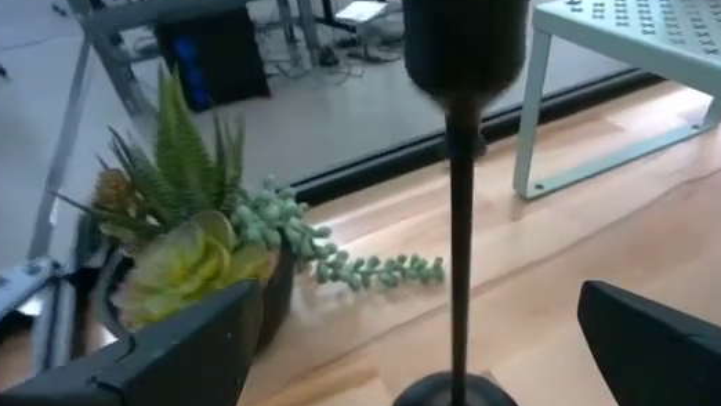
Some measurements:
camera to the point at (412, 355) distance pls
In cm, please. Answer in JSON. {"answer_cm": 21.9}
What distance separates the point at (412, 355) from the point at (703, 267), in cm? Answer in JSON. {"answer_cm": 18.7}
how about the point at (47, 142), is it farther than 100cm from the camera
Answer in JSON. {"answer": true}
How far does the point at (39, 140) lie from the point of view of this shot, in cm? Answer in JSON. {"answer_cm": 212.4}
